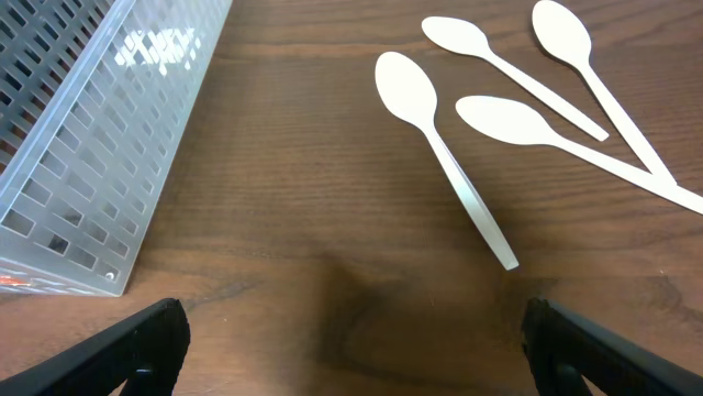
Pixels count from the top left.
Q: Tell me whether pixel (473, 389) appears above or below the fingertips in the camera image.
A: below
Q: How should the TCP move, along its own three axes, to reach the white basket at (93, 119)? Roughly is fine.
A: 12 centimeters to the left, 3 centimeters up, 10 centimeters forward
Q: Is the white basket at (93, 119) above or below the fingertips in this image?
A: above
